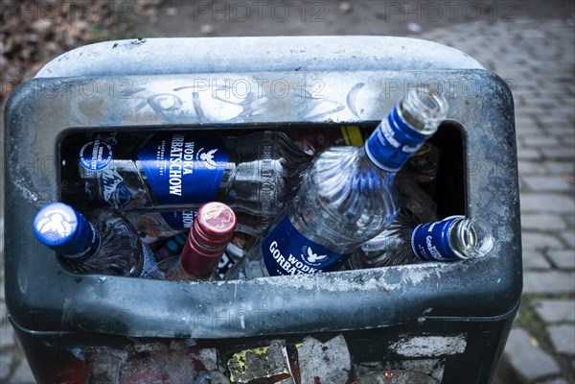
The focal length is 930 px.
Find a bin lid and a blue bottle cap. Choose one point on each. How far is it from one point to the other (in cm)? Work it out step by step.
Bin lid: pixel (254, 55), depth ≈ 86.5 cm
Blue bottle cap: pixel (65, 230), depth ≈ 71.9 cm
Difference in the image plane ≈ 21.2 cm
Depth difference = 86.5 - 71.9 = 14.6 cm
Distance = √(difference in the image plane² + depth difference²) = √(21.2² + 14.6²) = 25.7 cm
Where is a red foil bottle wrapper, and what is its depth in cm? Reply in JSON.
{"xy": [208, 239], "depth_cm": 73.3}
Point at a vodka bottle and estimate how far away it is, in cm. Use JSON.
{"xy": [185, 171], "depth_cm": 80.1}
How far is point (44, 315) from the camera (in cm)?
74.9
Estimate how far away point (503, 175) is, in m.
0.788
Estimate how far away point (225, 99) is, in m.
0.793
